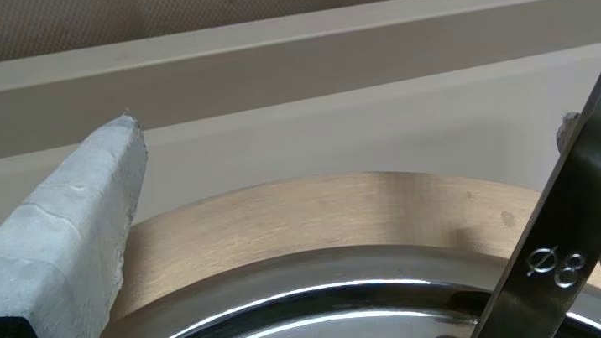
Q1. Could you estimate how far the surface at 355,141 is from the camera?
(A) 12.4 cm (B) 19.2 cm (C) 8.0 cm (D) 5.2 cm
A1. B

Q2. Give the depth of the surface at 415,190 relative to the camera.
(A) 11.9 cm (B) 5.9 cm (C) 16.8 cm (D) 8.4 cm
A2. C

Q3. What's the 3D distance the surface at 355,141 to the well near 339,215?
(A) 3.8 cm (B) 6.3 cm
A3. A

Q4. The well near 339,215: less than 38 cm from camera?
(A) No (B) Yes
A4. B

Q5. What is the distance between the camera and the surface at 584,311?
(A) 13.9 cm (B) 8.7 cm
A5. A

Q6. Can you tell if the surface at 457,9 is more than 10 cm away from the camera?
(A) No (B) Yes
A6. B

